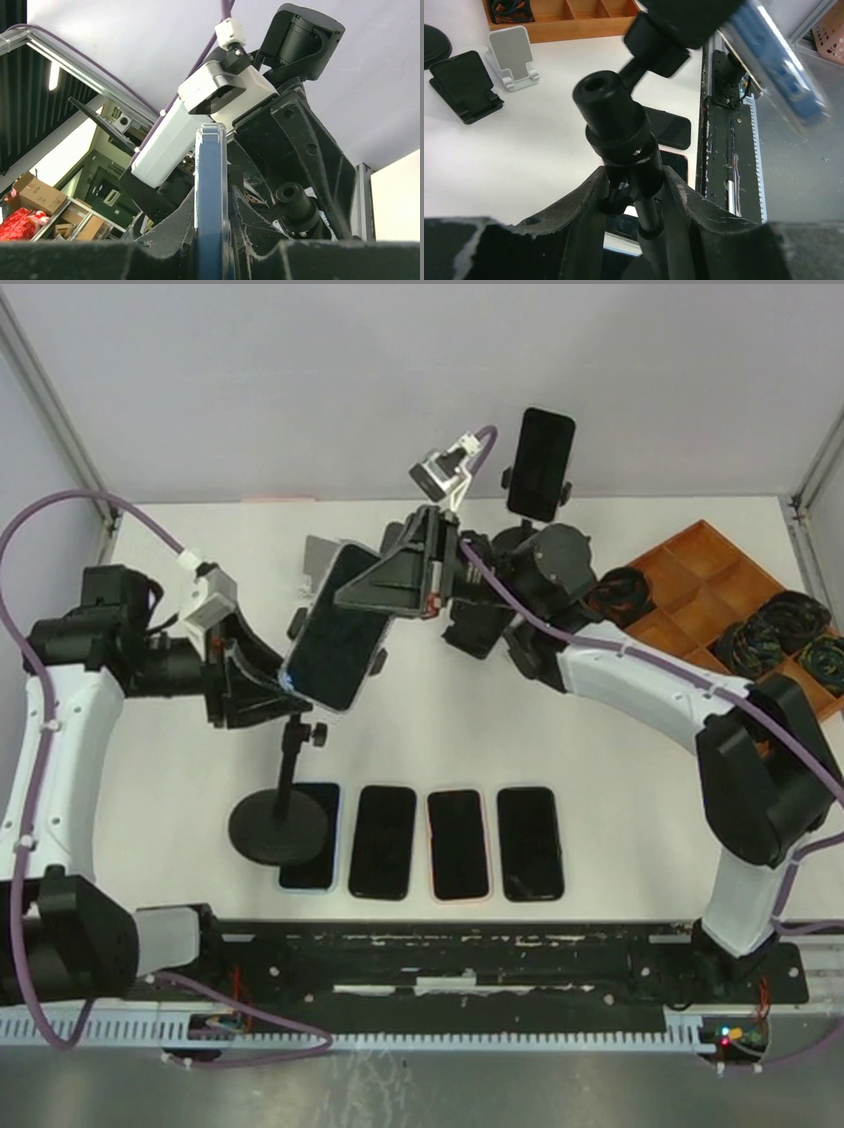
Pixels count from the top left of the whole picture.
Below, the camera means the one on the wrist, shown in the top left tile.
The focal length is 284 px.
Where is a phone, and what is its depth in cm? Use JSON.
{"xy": [211, 197], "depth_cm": 9.6}
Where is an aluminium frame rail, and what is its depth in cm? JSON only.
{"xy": [41, 46], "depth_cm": 77.2}
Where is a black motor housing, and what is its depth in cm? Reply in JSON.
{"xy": [301, 36], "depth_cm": 25.6}
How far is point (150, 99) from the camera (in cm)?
81.0
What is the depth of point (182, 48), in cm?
66.3
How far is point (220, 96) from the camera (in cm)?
21.6
